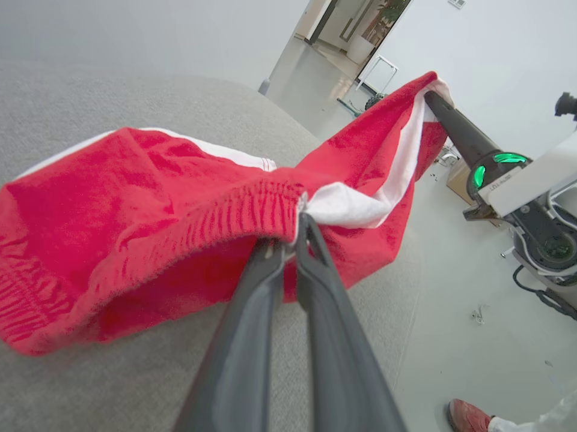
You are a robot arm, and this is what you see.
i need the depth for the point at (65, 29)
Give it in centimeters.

50.0 cm

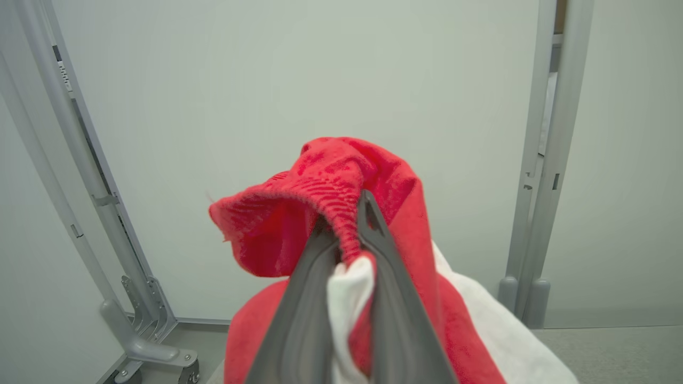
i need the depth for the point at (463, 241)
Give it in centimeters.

58.6 cm

